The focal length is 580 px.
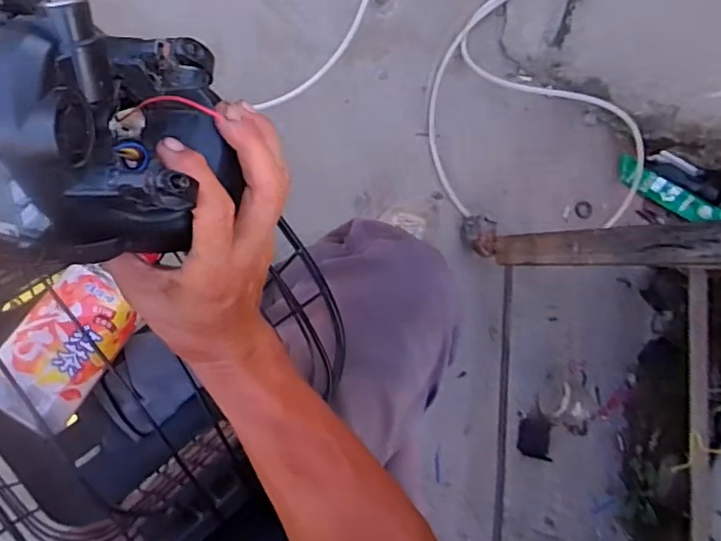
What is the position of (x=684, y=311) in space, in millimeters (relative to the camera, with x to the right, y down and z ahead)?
(645, 78, 1301)

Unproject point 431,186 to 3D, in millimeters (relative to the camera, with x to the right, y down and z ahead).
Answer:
(140, -177, 1239)

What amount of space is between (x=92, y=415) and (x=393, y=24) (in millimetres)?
1022

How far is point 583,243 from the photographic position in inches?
38.63

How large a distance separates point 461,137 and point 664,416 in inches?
27.81

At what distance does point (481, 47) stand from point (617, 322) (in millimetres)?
657

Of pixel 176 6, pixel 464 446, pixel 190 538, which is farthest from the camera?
pixel 464 446

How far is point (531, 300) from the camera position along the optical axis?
1.253 meters

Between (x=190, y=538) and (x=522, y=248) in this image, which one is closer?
(x=190, y=538)

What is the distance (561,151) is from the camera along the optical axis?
133.4 centimetres

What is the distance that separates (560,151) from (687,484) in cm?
69.9

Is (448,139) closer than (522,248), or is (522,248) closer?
(522,248)

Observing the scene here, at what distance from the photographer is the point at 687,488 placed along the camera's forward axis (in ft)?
4.064

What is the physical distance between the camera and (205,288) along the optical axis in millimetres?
323

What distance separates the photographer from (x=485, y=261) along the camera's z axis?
1220mm

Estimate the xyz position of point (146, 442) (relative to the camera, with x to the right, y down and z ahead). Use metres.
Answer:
(-0.223, 0.177, 0.586)

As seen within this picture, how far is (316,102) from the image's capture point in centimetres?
121.0

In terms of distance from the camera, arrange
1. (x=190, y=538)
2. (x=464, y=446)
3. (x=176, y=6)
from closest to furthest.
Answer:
1. (x=190, y=538)
2. (x=176, y=6)
3. (x=464, y=446)

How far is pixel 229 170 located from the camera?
0.319 m

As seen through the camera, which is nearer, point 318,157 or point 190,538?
point 190,538

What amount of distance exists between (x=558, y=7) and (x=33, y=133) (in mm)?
1303

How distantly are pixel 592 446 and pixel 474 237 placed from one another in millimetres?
509

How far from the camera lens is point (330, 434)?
414 millimetres
